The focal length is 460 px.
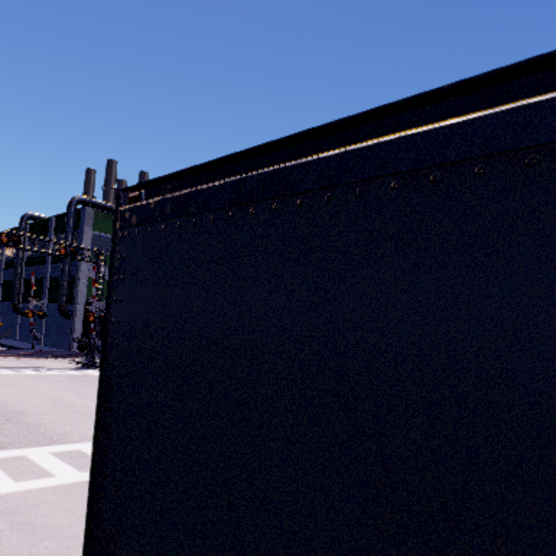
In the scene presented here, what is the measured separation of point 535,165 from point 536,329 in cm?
41

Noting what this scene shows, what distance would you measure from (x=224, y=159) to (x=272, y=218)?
1.38ft

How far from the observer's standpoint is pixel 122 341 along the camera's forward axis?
2.39 meters

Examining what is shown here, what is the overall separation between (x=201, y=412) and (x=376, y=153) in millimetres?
1199

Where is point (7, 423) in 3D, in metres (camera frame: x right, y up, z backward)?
(-8.31, -4.45, -12.96)

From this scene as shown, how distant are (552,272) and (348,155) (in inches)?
28.3

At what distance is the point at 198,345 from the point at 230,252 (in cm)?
43

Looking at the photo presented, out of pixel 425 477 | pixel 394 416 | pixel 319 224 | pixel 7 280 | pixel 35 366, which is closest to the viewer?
pixel 425 477

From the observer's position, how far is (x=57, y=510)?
7.24 meters

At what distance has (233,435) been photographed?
1.77m

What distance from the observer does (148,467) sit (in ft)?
6.85

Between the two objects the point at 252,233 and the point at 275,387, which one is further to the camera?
the point at 252,233

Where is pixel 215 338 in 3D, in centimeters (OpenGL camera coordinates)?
(-27, -26, -192)

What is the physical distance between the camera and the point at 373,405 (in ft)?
4.65

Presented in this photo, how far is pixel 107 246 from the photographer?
48539 mm

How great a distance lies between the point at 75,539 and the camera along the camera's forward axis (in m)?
6.31

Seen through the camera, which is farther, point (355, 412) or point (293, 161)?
point (293, 161)

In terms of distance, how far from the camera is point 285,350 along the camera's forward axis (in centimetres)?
167

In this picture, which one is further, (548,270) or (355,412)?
(355,412)

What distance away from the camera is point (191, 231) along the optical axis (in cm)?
214

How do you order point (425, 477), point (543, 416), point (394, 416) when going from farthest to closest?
point (394, 416) > point (425, 477) > point (543, 416)

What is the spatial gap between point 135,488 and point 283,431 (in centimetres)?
102

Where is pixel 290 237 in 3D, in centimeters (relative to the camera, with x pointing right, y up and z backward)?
(4, 14, -174)
